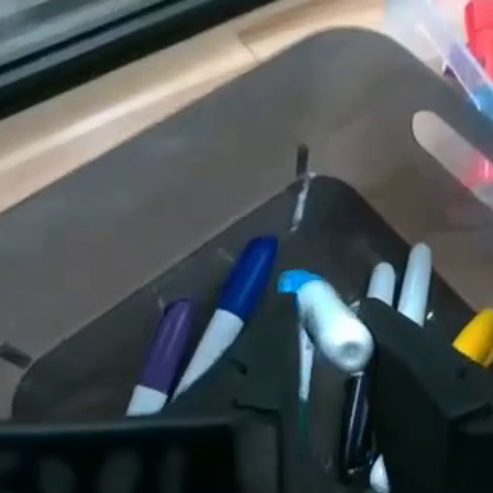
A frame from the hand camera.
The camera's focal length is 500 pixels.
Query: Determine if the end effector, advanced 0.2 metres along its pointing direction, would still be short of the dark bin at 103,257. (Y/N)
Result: N.
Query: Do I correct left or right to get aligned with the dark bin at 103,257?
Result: Left.
